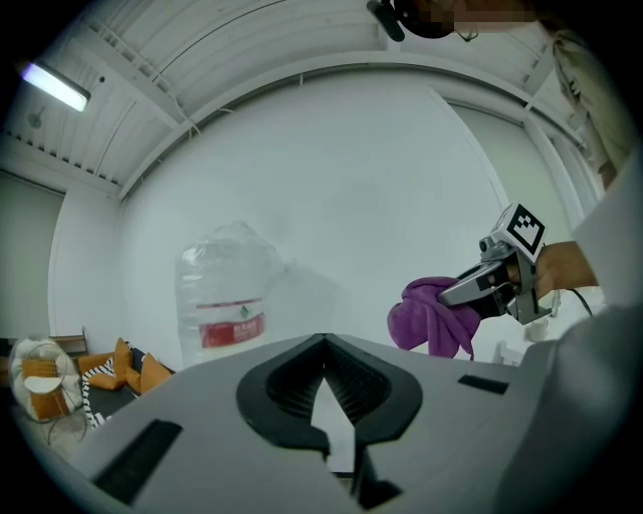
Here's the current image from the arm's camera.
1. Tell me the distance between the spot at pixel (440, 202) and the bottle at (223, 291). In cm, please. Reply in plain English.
83.5 cm or so.
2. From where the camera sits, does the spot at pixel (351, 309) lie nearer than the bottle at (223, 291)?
no
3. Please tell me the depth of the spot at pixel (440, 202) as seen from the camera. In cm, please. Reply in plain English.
Estimated at 53.1 cm.
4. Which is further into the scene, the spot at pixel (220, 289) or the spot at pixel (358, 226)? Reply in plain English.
The spot at pixel (358, 226).
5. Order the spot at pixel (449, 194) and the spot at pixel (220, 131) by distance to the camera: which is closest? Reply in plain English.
The spot at pixel (449, 194), it seems.
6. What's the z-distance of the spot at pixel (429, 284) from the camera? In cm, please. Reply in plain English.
I'd say 20.2 cm.
